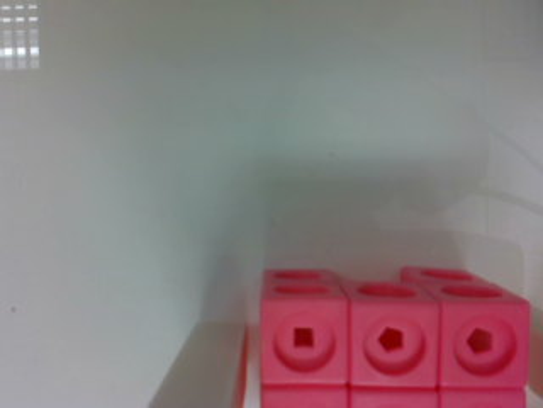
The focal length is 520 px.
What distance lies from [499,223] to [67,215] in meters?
0.125

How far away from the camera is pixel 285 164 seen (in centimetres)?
15.1

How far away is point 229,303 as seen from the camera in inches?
6.01

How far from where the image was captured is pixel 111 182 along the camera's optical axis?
151 millimetres

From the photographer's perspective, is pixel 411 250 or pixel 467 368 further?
pixel 411 250

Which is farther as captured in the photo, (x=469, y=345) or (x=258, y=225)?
(x=258, y=225)

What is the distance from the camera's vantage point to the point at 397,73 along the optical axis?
151 millimetres

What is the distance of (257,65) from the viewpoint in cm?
15.0

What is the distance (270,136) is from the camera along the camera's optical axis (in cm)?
15.1

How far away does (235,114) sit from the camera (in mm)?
151

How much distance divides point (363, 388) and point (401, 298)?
2.2 centimetres

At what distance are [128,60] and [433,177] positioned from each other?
9.4 centimetres

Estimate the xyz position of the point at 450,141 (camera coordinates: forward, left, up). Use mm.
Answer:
(152, -52, 18)

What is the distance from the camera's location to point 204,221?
15.2cm

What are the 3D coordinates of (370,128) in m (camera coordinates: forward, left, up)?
(0.151, -0.029, 0.022)

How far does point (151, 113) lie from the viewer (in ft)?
0.493

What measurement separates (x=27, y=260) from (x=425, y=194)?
11.7 centimetres

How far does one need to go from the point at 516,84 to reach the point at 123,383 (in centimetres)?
14.3

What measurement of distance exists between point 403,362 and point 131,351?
0.260 feet

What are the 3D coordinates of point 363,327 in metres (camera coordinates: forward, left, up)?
(0.116, -0.020, -0.027)
